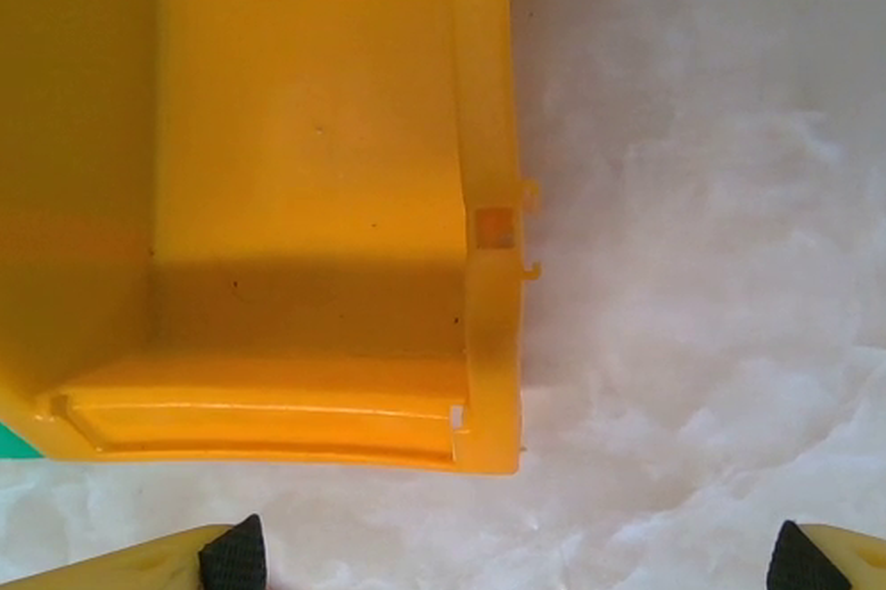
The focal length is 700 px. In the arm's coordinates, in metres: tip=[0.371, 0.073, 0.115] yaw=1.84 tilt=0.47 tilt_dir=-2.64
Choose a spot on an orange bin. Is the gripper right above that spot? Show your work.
Orange bin: pixel (234, 193)
Going straight down, the gripper lands at: (555, 423)
Offset right in the image ≈ -0.092 m
Offset up in the image ≈ 0.067 m
Image right, in the arm's axes = (cos(yaw), sin(yaw)) = (cos(1.84), sin(1.84)) = (-0.266, 0.964)
Image up, in the arm's axes = (-sin(yaw), cos(yaw)) = (-0.964, -0.266)
Move = offset right × image right + offset up × image up = -0.092 × (-0.266, 0.964) + 0.067 × (-0.964, -0.266) = (-0.040, -0.107) m
Target = tip + move = (0.371, 0.073) + (-0.040, -0.107) = (0.331, -0.034) m
Length of the move = √((-0.040)² + (-0.107)²) = 0.114 m
Lined up (within 0.02 m)? 0.114 ≥ 0.02, so no
